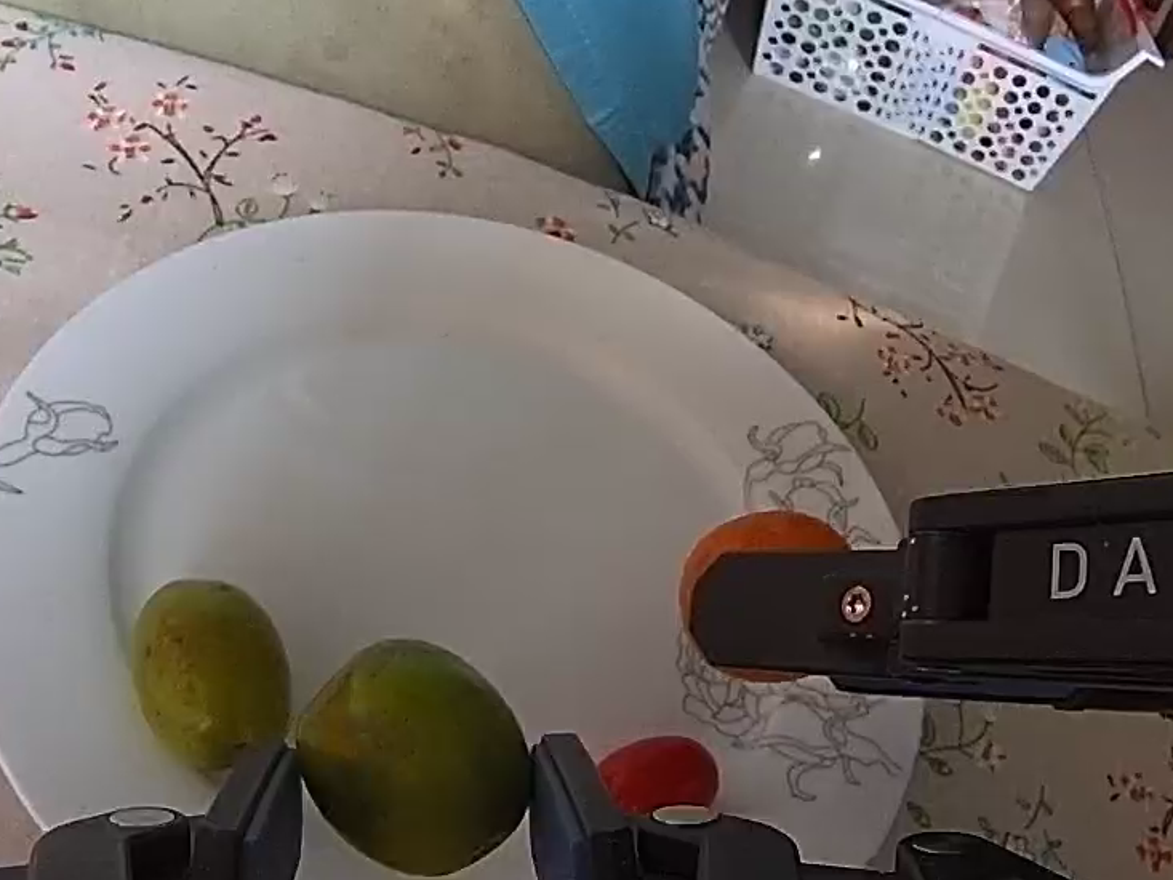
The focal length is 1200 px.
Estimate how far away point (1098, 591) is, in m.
0.102
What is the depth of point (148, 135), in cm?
32.7
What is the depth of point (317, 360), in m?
0.280
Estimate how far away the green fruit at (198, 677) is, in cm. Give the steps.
Actual size: about 2.8 cm
Opposite edges: (139, 710), (278, 633)
Size in pixels = sqrt((278 - 139)^2 + (710 - 633)^2) = 159 px
Distance = focal length * actual size / size in pixels = 1200 * 2.8 / 159 = 21.1 cm
